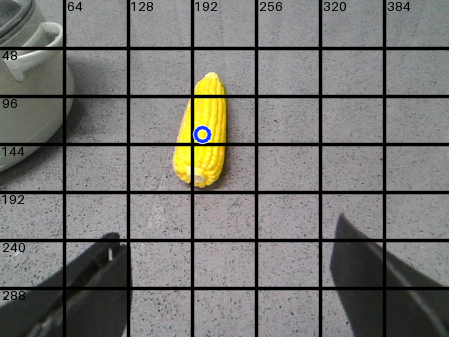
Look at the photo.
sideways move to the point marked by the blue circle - 0.025 m to the left.
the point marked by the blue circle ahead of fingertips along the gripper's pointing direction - 0.243 m.
